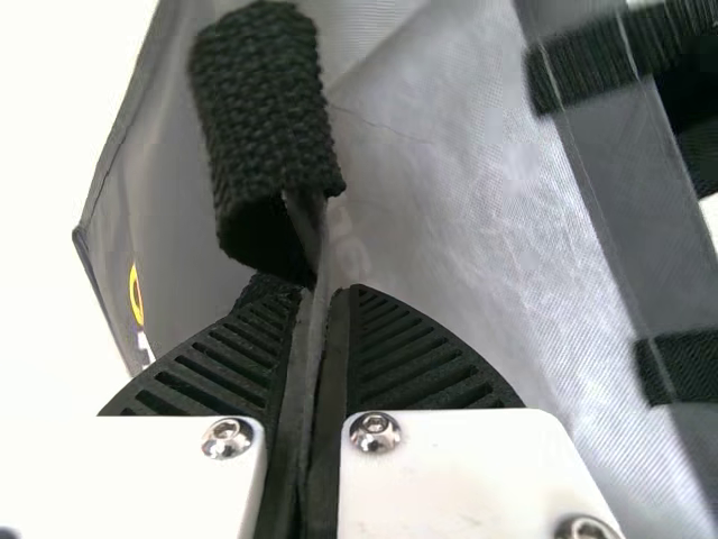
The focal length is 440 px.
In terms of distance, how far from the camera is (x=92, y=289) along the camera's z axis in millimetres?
392

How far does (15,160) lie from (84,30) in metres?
0.157

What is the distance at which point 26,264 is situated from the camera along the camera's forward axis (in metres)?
0.368

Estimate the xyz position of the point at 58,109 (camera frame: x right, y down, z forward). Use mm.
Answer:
(-282, -149, 409)

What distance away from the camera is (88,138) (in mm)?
418

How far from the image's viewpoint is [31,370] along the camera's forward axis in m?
0.354

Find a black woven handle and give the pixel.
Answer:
(264, 124)

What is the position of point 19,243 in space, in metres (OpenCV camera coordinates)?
(-0.288, -0.022, 0.369)

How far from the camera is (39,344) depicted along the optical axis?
361mm

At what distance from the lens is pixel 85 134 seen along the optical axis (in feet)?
1.371

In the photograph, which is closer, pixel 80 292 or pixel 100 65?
pixel 80 292

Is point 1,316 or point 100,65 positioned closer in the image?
point 1,316

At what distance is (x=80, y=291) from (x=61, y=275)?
20 mm

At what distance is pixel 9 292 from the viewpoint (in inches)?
14.08

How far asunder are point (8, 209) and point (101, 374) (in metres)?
0.160

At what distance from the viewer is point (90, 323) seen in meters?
0.386

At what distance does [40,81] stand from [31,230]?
0.476 ft
